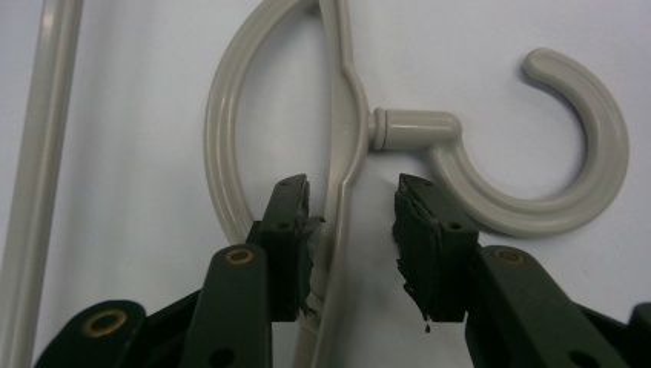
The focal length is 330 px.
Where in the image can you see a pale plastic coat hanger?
(338, 154)

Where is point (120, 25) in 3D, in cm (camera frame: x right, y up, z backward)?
(-7.9, 6.2, -12.8)

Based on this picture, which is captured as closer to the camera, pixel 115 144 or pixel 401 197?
pixel 401 197

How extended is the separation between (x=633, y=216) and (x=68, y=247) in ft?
0.619

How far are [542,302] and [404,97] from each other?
0.263ft

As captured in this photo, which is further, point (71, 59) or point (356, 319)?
point (71, 59)

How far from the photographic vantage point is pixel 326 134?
0.380 ft

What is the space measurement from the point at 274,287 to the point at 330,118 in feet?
0.213

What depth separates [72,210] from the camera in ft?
0.386

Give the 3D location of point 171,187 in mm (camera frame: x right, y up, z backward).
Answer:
(-54, -1, -117)

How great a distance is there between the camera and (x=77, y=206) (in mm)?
118

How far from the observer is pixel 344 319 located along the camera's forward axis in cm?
10.6

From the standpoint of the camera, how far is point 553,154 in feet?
0.360

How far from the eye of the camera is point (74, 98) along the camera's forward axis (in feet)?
0.408

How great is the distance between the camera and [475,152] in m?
0.111

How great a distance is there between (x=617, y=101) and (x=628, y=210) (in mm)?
37

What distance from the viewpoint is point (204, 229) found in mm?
114
